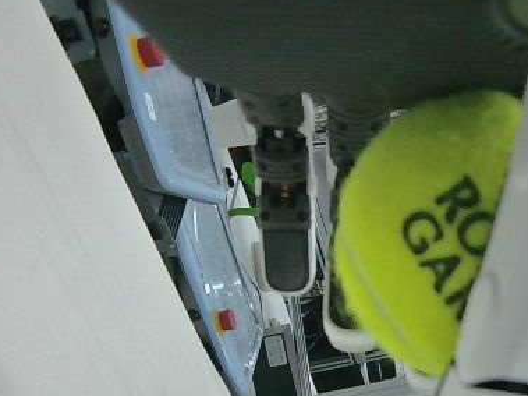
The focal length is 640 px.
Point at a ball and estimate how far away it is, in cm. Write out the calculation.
Location: (459, 244)
Edges: (377, 344), (448, 96)
Size in the image = sqrt((448 - 377)**2 + (344 - 96)**2) = 258 px
Actual size ~ 4.1 cm
Depth = focal length * actual size / size in the image = 640 * 4.1 / 258 = 10.2 cm
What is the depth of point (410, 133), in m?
0.094
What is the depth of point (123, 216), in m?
0.524
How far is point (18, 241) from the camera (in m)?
0.376
